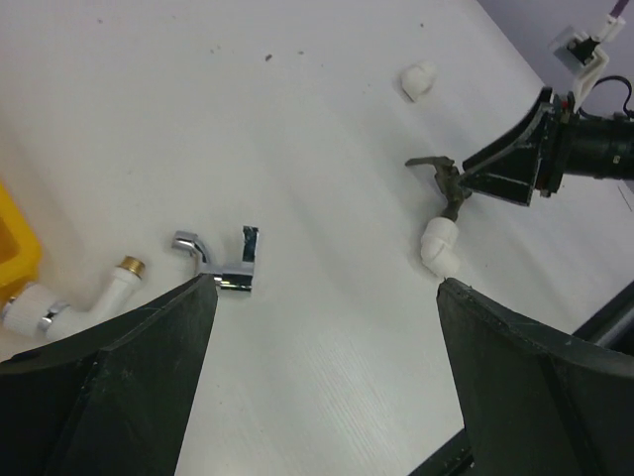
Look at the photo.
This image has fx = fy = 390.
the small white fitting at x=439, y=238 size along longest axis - 2.7 inches
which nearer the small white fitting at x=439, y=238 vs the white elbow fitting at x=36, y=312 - the white elbow fitting
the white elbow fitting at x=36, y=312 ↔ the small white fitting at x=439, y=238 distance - 15.2 inches
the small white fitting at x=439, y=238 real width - 1.4 inches
